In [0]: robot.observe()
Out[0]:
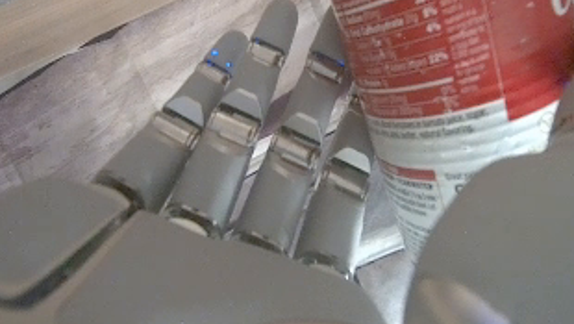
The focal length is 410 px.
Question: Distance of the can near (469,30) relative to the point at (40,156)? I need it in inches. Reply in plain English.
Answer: Estimated: 23.9 inches.

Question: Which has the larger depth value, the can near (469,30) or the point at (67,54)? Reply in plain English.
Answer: I think the point at (67,54).

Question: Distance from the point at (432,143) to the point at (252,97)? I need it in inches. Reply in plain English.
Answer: Close to 2.1 inches.

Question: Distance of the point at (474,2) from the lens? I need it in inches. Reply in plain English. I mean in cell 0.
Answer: Estimated at 3.6 inches.

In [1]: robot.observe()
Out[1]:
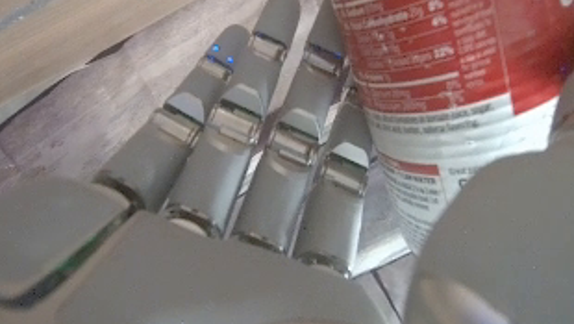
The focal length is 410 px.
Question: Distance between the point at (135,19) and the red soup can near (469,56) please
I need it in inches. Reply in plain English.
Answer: It comes to 16.3 inches.

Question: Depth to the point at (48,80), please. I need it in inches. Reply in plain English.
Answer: It's roughly 19.8 inches from the lens.

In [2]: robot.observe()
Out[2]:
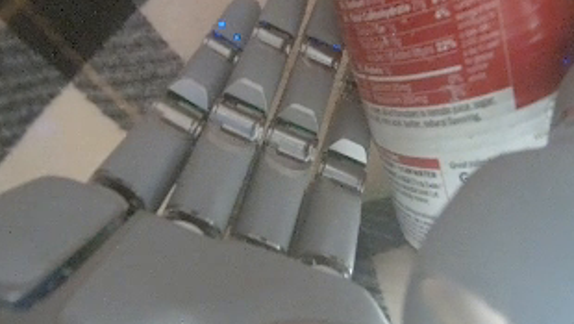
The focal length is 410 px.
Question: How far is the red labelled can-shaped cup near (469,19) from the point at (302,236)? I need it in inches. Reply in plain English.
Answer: Roughly 2.5 inches in a straight line.

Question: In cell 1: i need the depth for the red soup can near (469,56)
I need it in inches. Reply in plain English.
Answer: About 3.8 inches from the camera.

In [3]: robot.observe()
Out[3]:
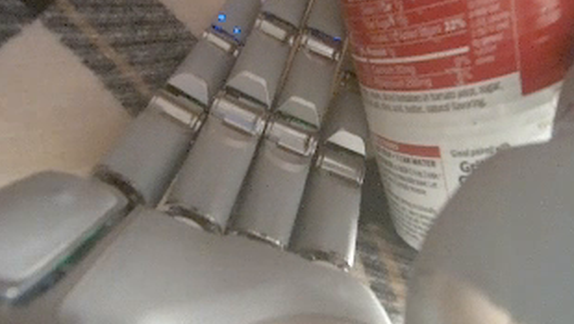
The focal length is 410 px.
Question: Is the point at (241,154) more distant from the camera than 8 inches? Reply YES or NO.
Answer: NO

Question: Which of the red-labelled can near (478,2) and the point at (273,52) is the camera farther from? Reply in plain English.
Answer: The point at (273,52) is the farther one.

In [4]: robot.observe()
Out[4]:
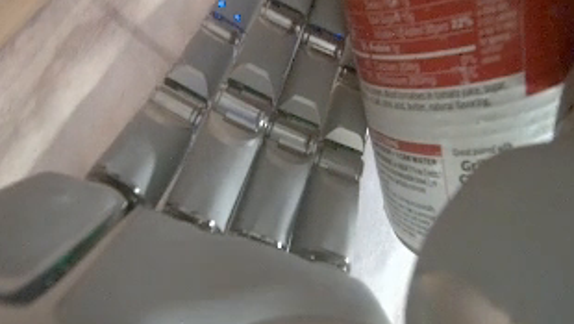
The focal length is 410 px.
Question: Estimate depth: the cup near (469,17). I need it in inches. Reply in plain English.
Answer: Roughly 3.6 inches from the viewpoint.

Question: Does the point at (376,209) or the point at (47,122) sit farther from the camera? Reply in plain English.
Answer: The point at (376,209).

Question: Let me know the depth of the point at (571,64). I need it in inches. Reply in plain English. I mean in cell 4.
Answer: Roughly 3.8 inches from the viewpoint.

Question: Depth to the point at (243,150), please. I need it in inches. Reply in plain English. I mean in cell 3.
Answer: About 4.4 inches from the camera.

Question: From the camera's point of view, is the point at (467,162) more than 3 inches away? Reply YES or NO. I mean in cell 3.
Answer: YES

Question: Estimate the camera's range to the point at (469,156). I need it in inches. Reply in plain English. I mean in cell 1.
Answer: Estimated at 4.2 inches.

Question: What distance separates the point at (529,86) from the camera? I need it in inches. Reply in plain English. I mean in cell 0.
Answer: About 3.9 inches.

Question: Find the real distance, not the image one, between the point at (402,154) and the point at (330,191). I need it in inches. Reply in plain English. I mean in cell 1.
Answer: About 0.9 inches.

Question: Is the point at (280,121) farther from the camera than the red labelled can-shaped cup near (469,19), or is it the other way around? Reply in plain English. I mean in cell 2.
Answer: I'd go with the point at (280,121).

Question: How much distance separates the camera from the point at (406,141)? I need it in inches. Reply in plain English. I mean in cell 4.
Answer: Close to 4.4 inches.

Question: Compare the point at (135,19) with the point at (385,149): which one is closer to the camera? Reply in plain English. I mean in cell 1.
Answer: It's the point at (385,149).

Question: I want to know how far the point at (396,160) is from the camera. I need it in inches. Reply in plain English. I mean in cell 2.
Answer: Roughly 4.7 inches.

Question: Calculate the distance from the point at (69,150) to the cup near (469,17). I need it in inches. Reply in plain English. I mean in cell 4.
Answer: Looks like 17.9 inches.

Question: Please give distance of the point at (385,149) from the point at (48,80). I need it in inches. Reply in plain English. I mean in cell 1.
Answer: 20.0 inches or so.

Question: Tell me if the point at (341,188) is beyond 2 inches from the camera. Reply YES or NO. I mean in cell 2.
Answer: YES

